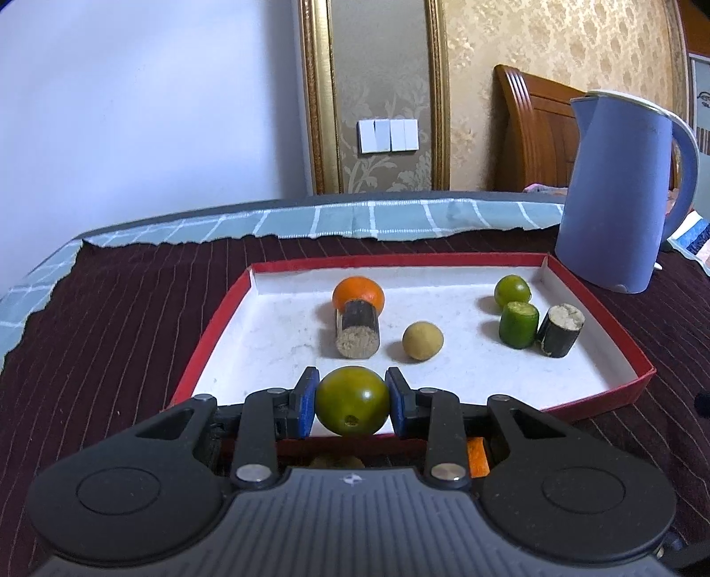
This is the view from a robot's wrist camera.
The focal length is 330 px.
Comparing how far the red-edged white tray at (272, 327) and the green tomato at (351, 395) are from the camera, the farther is the red-edged white tray.
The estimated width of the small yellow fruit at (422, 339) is 3.0 cm.
